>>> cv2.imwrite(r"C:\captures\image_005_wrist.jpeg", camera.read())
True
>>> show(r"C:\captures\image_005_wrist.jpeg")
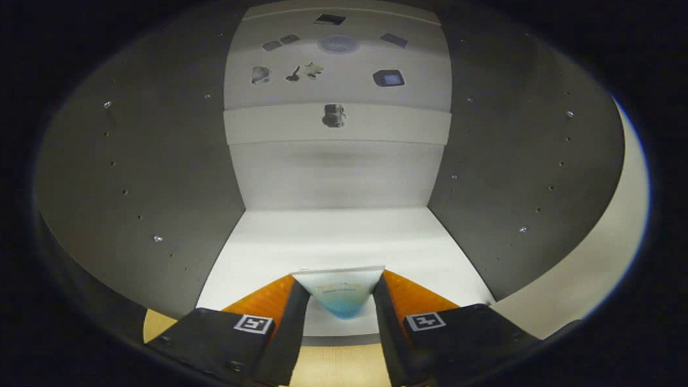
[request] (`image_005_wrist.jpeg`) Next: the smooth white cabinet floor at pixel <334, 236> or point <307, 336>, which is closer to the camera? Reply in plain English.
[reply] When the smooth white cabinet floor at pixel <334, 236> and point <307, 336> are compared by distance to the camera, the closer is point <307, 336>.
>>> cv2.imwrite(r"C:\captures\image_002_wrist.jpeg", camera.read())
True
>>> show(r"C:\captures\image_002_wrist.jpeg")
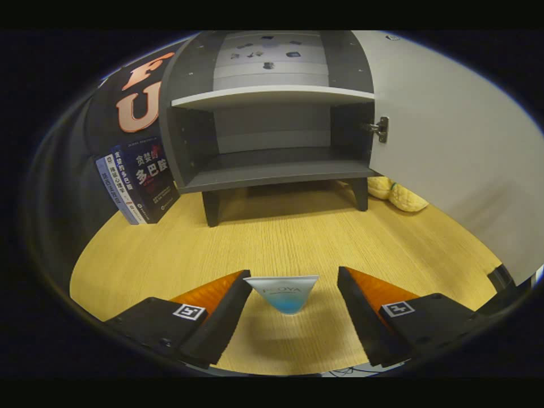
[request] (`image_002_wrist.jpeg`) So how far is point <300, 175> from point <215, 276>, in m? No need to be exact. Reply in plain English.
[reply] The distance separating point <300, 175> and point <215, 276> is roughly 0.17 m.
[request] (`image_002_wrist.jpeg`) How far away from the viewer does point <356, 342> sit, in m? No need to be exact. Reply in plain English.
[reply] The depth at point <356, 342> is 0.10 m.
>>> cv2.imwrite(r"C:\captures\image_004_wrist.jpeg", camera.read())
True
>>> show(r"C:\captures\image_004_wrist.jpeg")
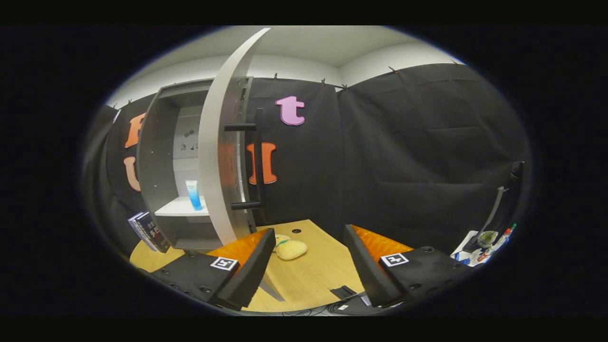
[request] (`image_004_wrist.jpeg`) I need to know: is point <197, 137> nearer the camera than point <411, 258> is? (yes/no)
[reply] no
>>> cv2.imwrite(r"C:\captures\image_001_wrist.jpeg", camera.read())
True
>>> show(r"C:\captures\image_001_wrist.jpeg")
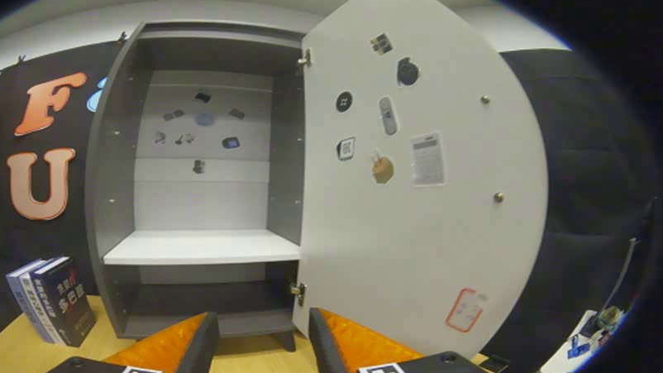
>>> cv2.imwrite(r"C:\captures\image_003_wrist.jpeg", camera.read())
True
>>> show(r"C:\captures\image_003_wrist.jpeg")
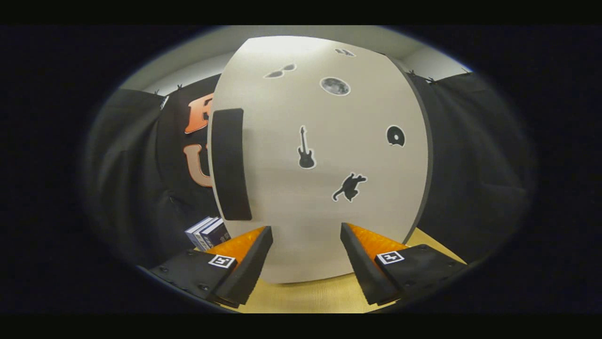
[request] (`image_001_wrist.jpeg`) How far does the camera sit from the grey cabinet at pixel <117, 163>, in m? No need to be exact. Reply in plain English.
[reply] The depth of the grey cabinet at pixel <117, 163> is 0.22 m.
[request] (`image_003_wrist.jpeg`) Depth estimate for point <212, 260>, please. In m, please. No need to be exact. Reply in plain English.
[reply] Point <212, 260> appears at a camera distance of 0.06 m.
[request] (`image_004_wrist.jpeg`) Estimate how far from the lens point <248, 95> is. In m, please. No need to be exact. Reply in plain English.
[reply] Along the camera's viewing axis, point <248, 95> is 0.28 m out.
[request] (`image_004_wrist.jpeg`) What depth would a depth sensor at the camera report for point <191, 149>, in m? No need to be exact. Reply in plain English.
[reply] Point <191, 149> has a depth from the camera of 0.32 m.
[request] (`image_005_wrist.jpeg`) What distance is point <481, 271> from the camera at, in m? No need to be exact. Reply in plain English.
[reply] Point <481, 271> lies at roughly 0.13 m from the camera.
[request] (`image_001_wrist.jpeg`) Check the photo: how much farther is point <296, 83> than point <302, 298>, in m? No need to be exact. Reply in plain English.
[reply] Relative to the camera, point <296, 83> is deeper than point <302, 298> by 0.06 m.
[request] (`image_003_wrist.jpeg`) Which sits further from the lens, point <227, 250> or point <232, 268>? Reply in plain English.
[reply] Comparing point <227, 250> and point <232, 268>, the more distant object is point <227, 250>.
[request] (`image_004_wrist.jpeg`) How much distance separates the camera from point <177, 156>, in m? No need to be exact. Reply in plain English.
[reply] Looking through the camera, point <177, 156> is about 0.30 m away.
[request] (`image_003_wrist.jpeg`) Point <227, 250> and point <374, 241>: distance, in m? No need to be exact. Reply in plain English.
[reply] Going straight from point <227, 250> to point <374, 241> covers 0.11 m.
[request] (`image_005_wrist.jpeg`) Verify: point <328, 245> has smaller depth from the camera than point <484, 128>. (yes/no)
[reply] no
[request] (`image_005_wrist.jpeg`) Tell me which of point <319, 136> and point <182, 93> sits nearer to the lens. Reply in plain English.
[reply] Of point <319, 136> and point <182, 93>, the shallower in depth is point <182, 93>.
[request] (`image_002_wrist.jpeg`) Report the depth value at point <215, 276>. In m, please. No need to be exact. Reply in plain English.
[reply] The estimated depth of point <215, 276> from the camera is 0.18 m.
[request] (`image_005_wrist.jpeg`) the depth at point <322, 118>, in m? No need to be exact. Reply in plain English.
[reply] Point <322, 118> lies at roughly 0.17 m from the camera.
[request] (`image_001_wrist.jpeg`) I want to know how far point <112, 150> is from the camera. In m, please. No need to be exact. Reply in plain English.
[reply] Looking through the camera, point <112, 150> is about 0.20 m away.
